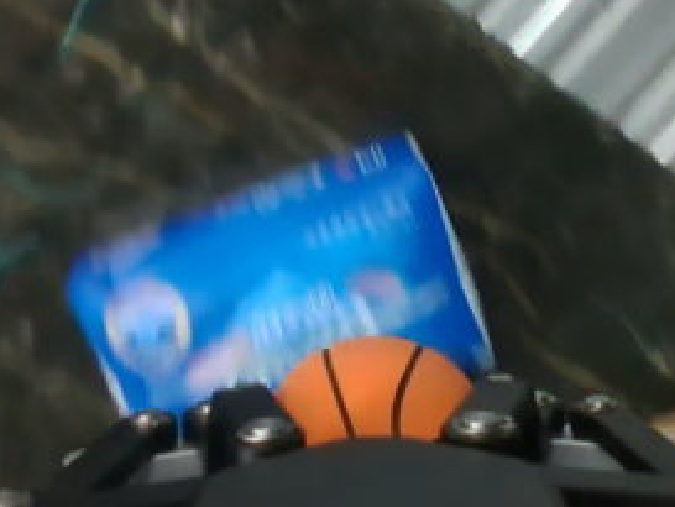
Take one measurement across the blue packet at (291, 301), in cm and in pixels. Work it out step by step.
Actual size ≈ 13.7 cm
Endpoints: (99, 363), (459, 248)
Size in the image = √((459 − 99)² + (363 − 248)²) = 378 px
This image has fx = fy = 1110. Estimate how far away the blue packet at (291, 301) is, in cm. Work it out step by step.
Depth = focal length × actual size / size in the image = 1110 × 13.7 / 378 = 40.2 cm
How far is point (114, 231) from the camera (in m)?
0.438
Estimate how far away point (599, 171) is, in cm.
46.3
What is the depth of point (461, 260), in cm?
41.8
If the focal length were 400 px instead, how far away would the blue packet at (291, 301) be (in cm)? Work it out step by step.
Depth = focal length × actual size / size in the image = 400 × 13.7 / 378 = 14.5 cm
